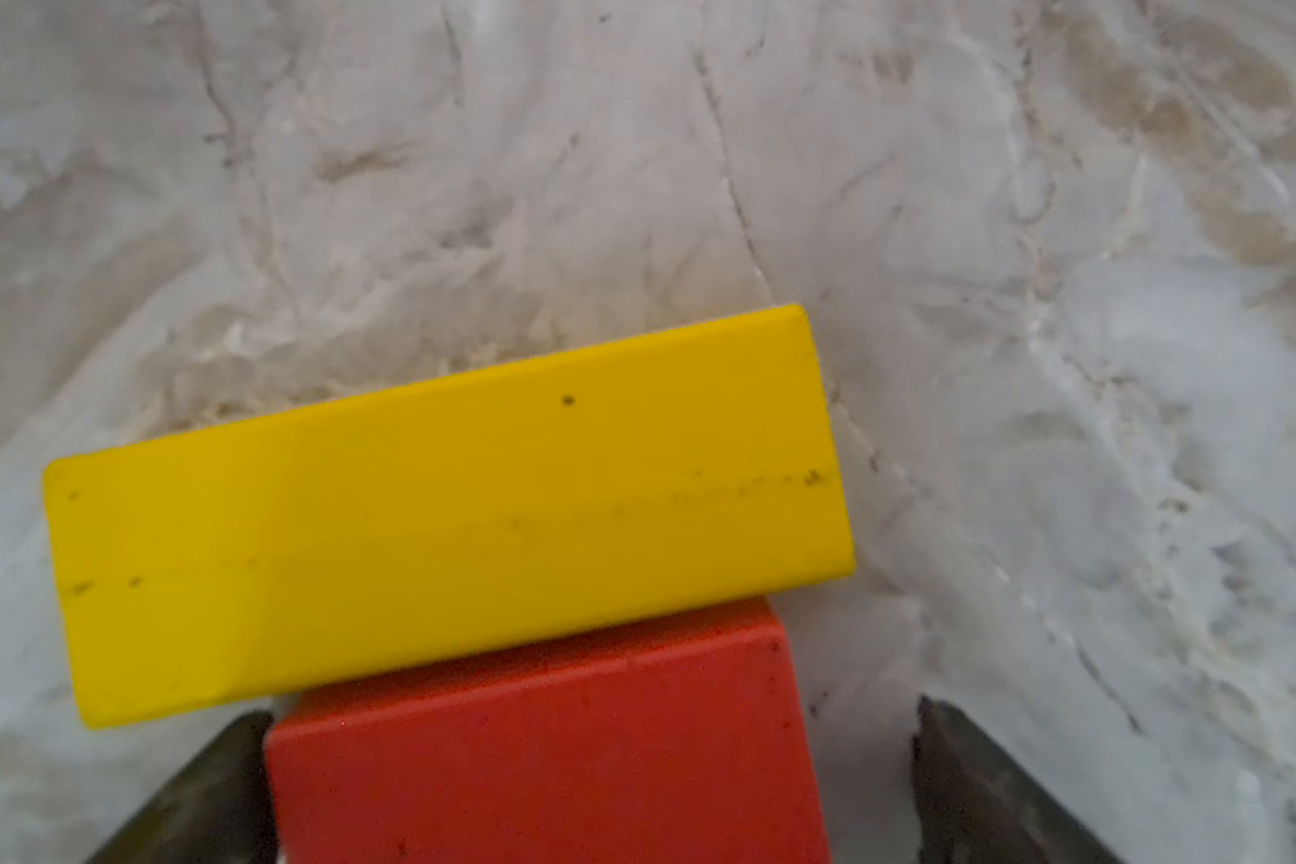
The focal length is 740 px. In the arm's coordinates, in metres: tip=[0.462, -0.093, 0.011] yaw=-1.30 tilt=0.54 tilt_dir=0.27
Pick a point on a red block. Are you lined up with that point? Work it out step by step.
Red block: pixel (558, 784)
Going straight down, the gripper lands at: (595, 747)
Offset right in the image: about -0.004 m
Offset up in the image: about 0.005 m (measured parallel to the ground, though from here the point appears below the landing spot)
Image right, in the arm's axes = (cos(yaw), sin(yaw)) = (cos(-1.30), sin(-1.30)) = (0.267, -0.964)
Image up, in the arm's axes = (-sin(yaw), cos(yaw)) = (0.964, 0.267)
Move = offset right * image right + offset up * image up = -0.004 * (0.267, -0.964) + 0.005 * (0.964, 0.267) = (0.004, 0.005) m
Target = tip + move = (0.462, -0.093) + (0.004, 0.005) = (0.466, -0.088) m
Length of the move = sqrt(0.004^2 + 0.005^2) = 0.006 m
Lined up (within 0.02 m)? 0.006 < 0.02, so yes
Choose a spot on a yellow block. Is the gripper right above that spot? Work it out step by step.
Yellow block: pixel (447, 512)
Going straight down, the gripper lands at: (595, 747)
Offset right in the image: about -0.016 m
Offset up in the image: about 0.031 m
Image right, in the arm's axes = (cos(yaw), sin(yaw)) = (cos(-1.30), sin(-1.30)) = (0.267, -0.964)
Image up, in the arm's axes = (-sin(yaw), cos(yaw)) = (0.964, 0.267)
Move = offset right * image right + offset up * image up = -0.016 * (0.267, -0.964) + 0.031 * (0.964, 0.267) = (0.026, 0.024) m
Target = tip + move = (0.462, -0.093) + (0.026, 0.024) = (0.488, -0.069) m
Length of the move = sqrt(0.026^2 + 0.024^2) = 0.035 m
Lined up (within 0.02 m)? 0.035 >= 0.02, so no
